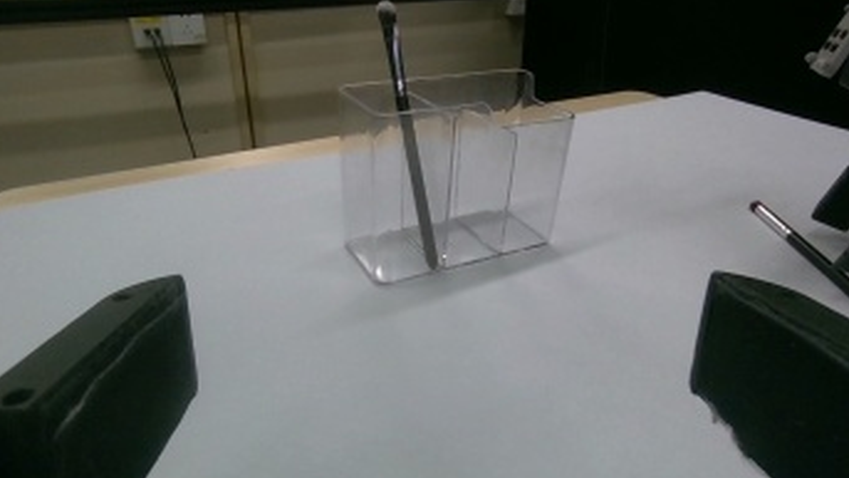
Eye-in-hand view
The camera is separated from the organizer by 288 mm.
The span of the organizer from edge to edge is 130 mm.
